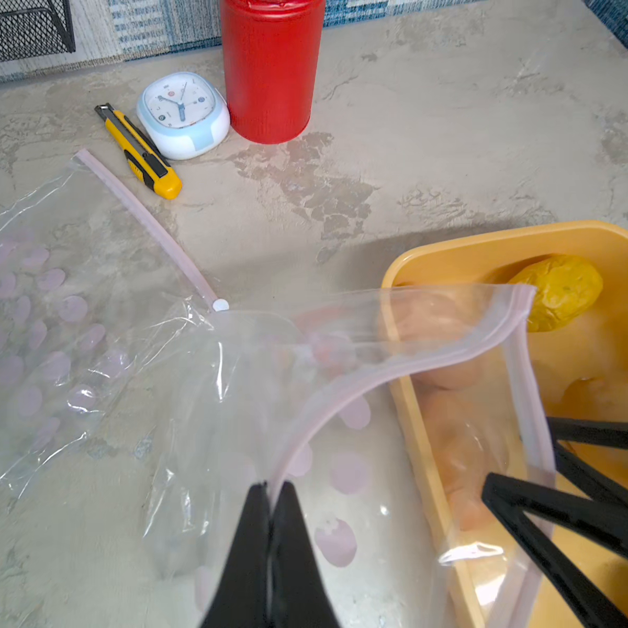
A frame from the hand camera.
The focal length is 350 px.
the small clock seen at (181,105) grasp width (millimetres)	94
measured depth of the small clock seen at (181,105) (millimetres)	407
